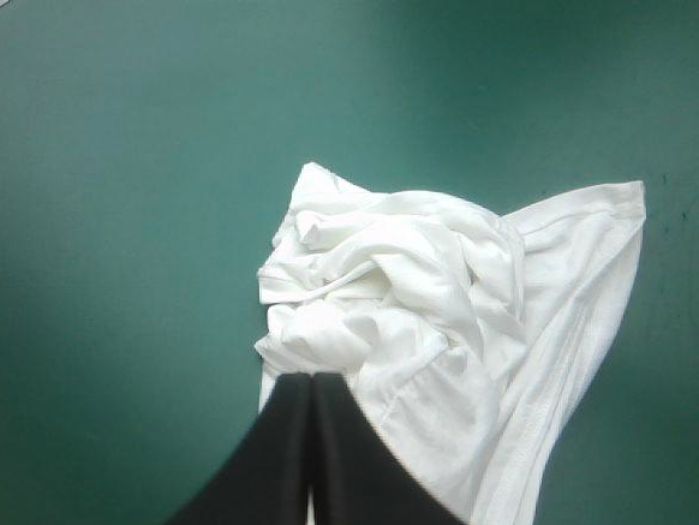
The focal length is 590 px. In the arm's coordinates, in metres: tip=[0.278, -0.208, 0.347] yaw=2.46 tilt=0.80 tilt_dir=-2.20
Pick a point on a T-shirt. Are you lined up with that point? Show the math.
T-shirt: pixel (411, 300)
Going straight down, the gripper lands at: (341, 496)
Offset right in the image ≈ 0.054 m
Offset up in the image ≈ 0.124 m
Image right, in the arm's axes = (cos(yaw), sin(yaw)) = (cos(2.46), sin(2.46)) = (-0.777, 0.630)
Image up, in the arm's axes = (-sin(yaw), cos(yaw)) = (-0.630, -0.777)
Move = offset right × image right + offset up × image up = 0.054 × (-0.777, 0.630) + 0.124 × (-0.630, -0.777) = (-0.120, -0.062) m
Target = tip + move = (0.278, -0.208) + (-0.120, -0.062) = (0.158, -0.270) m
Distance to move = √((-0.120)² + (-0.062)²) = 0.135 m
Lined up (within 0.02 m)? 0.135 ≥ 0.02, so no
